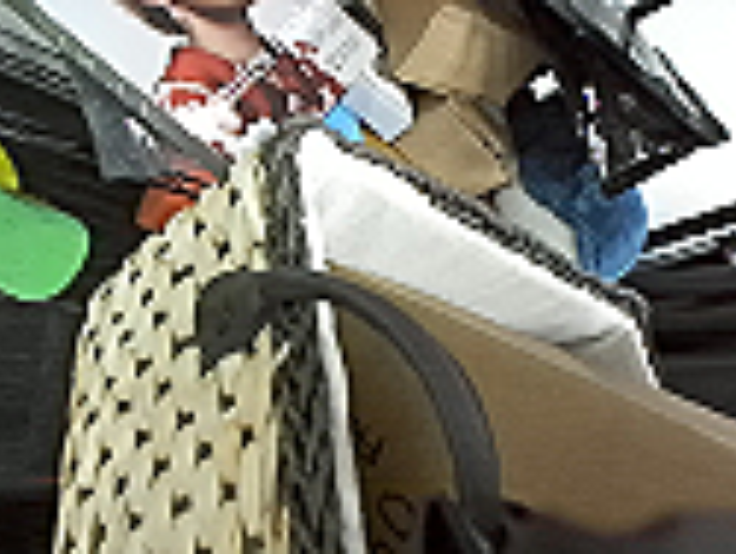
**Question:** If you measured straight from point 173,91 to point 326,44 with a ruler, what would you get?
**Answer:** It comes to 14 cm.

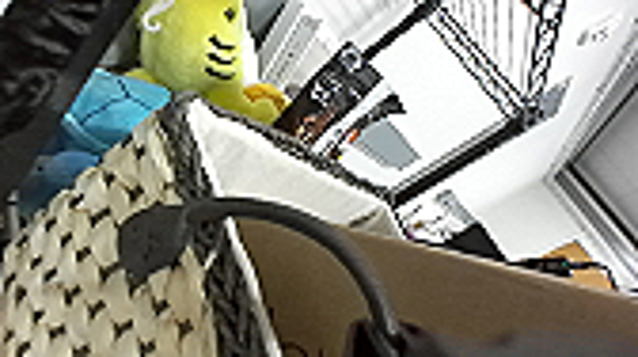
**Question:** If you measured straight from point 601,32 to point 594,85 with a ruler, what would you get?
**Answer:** It comes to 51 cm.

